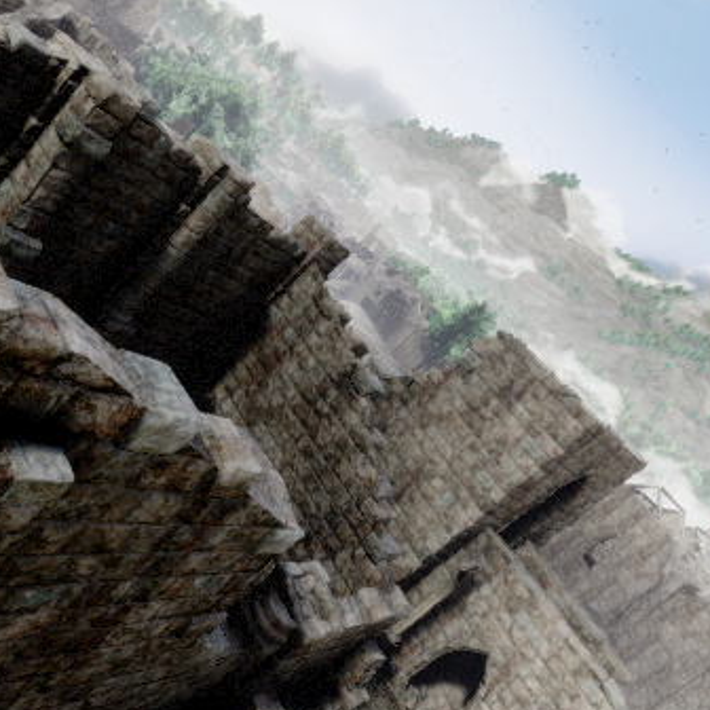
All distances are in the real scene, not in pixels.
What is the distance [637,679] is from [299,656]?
3877 cm

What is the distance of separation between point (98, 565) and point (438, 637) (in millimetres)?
17226

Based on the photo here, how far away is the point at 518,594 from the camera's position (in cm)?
2065

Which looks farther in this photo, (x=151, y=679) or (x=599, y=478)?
(x=599, y=478)

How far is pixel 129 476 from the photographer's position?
5.45 meters

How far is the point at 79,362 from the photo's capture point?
4108mm

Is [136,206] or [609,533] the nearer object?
[136,206]

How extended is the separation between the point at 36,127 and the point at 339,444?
10.7 metres

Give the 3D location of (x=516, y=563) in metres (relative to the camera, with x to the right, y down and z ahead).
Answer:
(4.63, 6.17, 20.99)

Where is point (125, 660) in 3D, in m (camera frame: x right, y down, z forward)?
(-3.06, 4.05, 8.65)

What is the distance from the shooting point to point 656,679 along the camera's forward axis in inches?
1699

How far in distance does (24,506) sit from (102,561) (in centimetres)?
231

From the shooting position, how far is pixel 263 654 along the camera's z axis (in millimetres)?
11699

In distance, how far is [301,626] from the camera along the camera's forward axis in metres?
12.0

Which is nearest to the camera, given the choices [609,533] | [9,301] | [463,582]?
[9,301]

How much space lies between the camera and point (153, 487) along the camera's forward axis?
5.80 meters

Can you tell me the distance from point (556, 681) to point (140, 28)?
78.1 meters

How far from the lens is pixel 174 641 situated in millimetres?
9199

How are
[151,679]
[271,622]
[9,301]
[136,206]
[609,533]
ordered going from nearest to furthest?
[9,301] → [151,679] → [271,622] → [136,206] → [609,533]

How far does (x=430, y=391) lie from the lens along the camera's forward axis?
23123 millimetres

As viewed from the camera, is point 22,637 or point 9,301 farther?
point 22,637

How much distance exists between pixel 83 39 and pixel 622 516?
4770 cm

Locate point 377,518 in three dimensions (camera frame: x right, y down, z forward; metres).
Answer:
(0.46, 4.13, 17.34)
